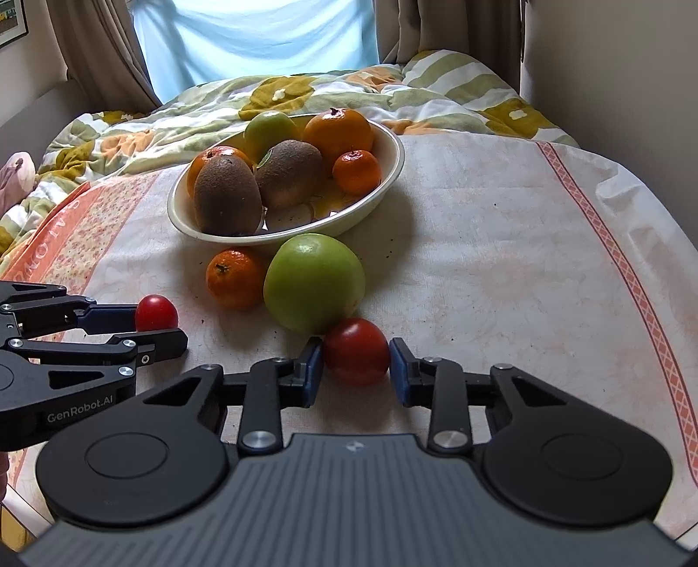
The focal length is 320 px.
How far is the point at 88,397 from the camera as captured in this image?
3.38 inches

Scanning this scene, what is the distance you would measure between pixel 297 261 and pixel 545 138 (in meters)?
0.708

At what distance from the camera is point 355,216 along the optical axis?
21.1 centimetres

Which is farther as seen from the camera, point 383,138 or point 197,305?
point 383,138

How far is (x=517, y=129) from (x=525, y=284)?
2.231 feet

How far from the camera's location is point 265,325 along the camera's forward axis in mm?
190

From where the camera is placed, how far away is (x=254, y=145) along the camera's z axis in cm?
28.0

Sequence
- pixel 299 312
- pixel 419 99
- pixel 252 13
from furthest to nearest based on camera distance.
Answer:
pixel 252 13
pixel 419 99
pixel 299 312

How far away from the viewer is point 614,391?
13.1 cm

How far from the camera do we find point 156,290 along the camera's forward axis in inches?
8.59

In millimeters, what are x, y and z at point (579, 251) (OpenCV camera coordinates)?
(172, -13, 204)

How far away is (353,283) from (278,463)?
0.114m

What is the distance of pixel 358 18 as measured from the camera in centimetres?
115.0

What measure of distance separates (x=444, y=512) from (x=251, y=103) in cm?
110.3

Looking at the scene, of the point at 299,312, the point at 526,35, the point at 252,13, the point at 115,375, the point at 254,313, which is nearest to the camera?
the point at 115,375

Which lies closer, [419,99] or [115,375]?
[115,375]

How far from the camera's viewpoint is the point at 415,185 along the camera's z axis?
27.1 centimetres

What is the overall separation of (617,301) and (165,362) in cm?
30.4

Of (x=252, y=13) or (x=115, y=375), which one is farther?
(x=252, y=13)

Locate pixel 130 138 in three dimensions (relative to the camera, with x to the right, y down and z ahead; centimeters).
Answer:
(-79.5, -46.4, 89.6)

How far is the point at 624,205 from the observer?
215 mm

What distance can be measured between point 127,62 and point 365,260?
5.519ft

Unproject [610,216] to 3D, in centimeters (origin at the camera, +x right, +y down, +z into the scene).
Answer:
(23.6, -4.8, 22.6)
